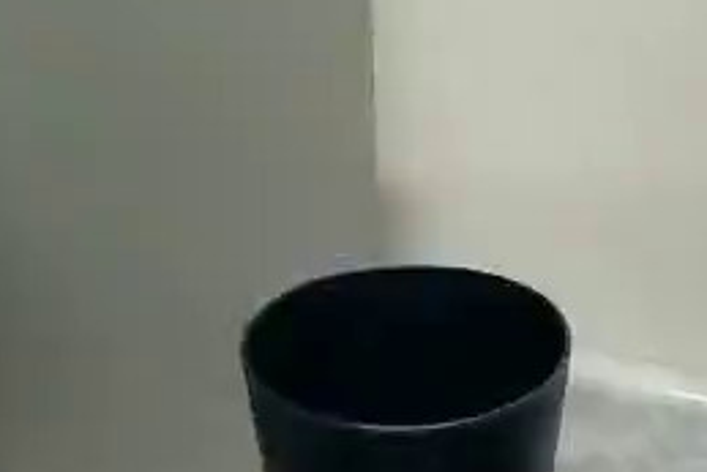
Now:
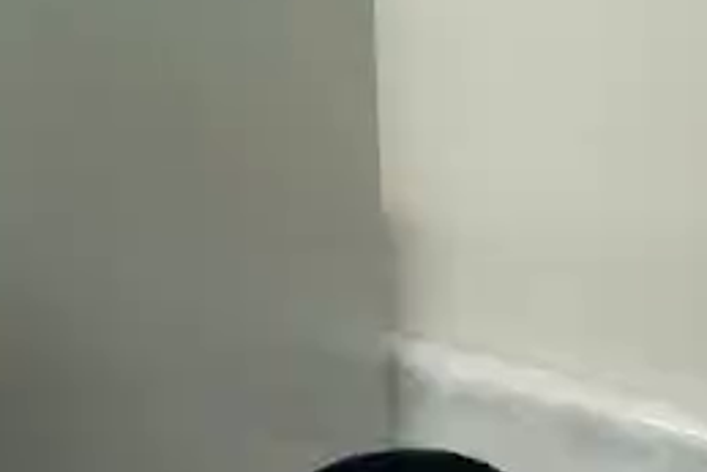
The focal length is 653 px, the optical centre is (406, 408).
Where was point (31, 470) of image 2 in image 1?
[26, 405]
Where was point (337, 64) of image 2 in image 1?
[334, 19]
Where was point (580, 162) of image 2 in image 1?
[575, 126]
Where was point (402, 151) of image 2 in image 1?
[398, 119]
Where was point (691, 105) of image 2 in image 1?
[685, 65]
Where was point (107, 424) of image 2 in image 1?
[103, 365]
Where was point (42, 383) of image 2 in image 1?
[38, 316]
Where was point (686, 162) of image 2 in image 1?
[680, 123]
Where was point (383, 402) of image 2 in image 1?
hidden
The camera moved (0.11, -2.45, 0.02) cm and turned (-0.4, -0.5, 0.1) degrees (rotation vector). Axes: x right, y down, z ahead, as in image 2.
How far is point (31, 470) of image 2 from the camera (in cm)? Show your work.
In image 1: (26, 405)
Lens distortion: small
With the camera's turn undone = (26, 405) rotated by (0.4, 0.5, -0.1) degrees = (34, 401)
Parallax in y = 401 - 470 = -69 px
Pixels from centre = 401 - 408 = -7 px
Depth = (focal length × move down - pixels from centre × move ahead) / parallax = (653 × (-2.45) - (-7) × 0.02) / (-69) = (-1599.85 - (-0.14)) / (-69) = -1599.71 / (-69) = 23.2 cm
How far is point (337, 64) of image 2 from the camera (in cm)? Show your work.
In image 1: (334, 19)
Lens distortion: small
With the camera's turn undone = (334, 19) rotated by (0.4, 0.5, -0.1) degrees = (339, 13)
Parallax in y = 13 - 64 = -51 px
Pixels from centre = 13 - 408 = -395 px
Depth = (focal length × move down - pixels from centre × move ahead) / parallax = (653 × (-2.45) - (-395) × 0.02) / (-51) = (-1599.85 - (-7.9)) / (-51) = -1591.95 / (-51) = 31.2 cm
